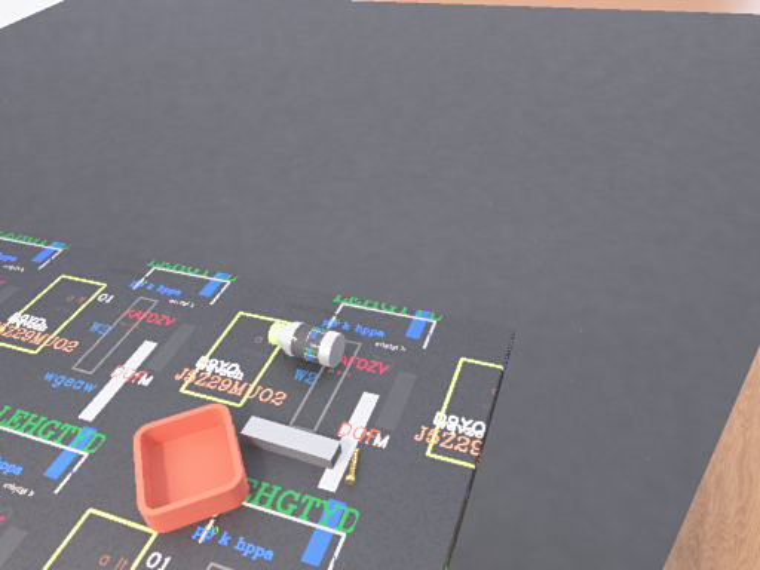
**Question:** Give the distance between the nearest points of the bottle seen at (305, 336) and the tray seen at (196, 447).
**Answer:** 11.8 cm

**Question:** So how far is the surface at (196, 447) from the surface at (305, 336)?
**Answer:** 19.2 cm

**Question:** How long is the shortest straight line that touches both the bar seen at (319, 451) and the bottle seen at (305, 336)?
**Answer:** 10.6 cm

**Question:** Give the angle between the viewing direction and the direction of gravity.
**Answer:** 50 degrees

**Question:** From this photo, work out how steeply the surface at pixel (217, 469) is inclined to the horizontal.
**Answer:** 0 degrees

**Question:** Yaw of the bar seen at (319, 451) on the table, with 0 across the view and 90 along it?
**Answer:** 22 degrees

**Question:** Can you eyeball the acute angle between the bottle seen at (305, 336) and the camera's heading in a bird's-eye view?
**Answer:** 62 degrees

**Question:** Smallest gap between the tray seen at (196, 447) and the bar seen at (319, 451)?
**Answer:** 0.7 cm

